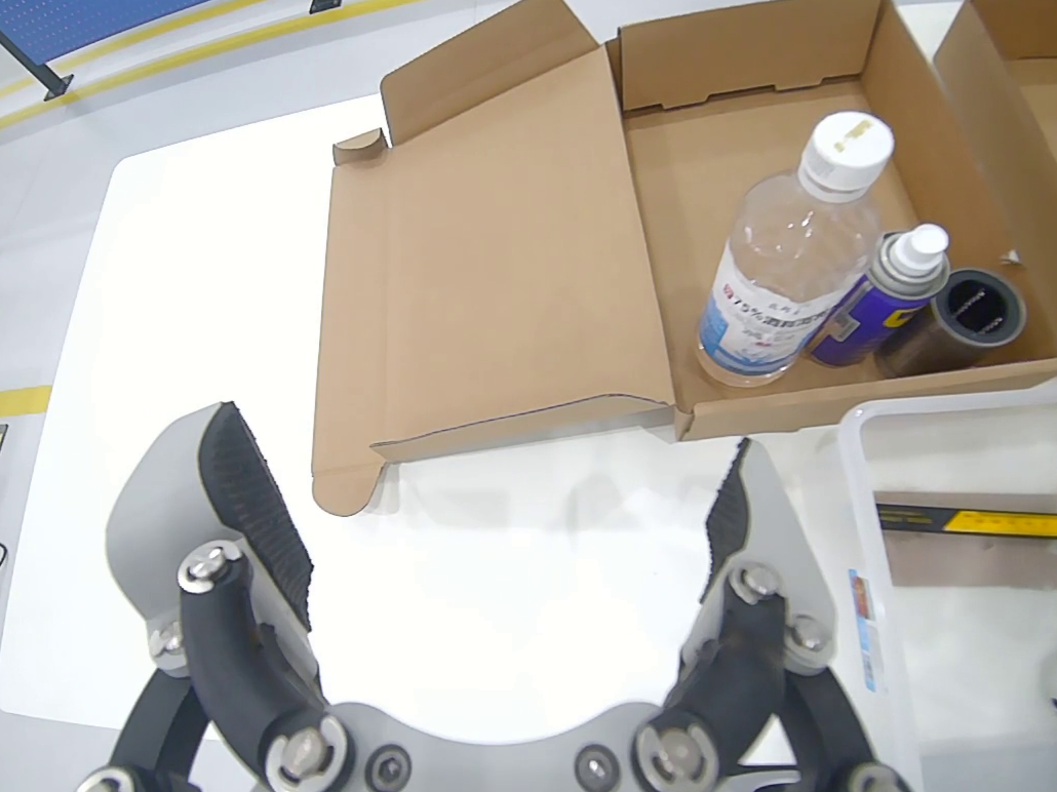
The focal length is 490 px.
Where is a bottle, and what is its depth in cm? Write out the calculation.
Position in the image: (807, 229)
Opposite edges: (736, 222), (859, 275)
Apparent size = sqrt((859 - 736)^2 + (275 - 222)^2) = 134 px
Physical size ≈ 6.3 cm
Depth = focal length * physical size / apparent size = 490 * 6.3 / 134 = 23.0 cm
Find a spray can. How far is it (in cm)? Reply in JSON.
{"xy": [907, 271], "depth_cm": 24.6}
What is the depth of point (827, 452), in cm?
32.2
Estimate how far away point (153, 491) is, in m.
0.087
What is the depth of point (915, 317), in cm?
28.0
